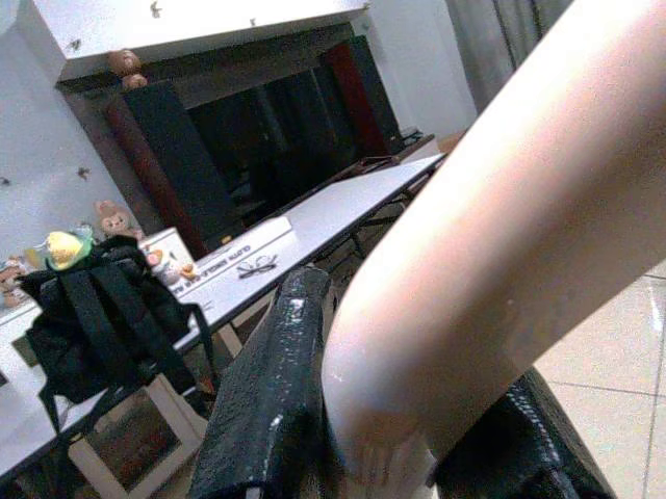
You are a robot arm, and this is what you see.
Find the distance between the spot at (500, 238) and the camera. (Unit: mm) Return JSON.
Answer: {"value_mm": 67}
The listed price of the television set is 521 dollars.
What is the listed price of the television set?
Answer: The listed price of the television set is 521 dollars.
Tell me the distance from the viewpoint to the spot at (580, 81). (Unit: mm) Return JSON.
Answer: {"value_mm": 60}
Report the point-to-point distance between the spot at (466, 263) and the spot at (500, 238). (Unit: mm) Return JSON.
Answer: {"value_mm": 7}
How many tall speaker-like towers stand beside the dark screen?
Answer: Two
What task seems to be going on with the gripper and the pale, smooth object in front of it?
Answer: Gripping or holding the pale object
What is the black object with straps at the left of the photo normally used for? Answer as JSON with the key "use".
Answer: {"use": "carrying belongings on the back"}
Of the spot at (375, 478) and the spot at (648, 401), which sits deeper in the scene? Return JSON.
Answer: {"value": "spot at (648, 401)"}
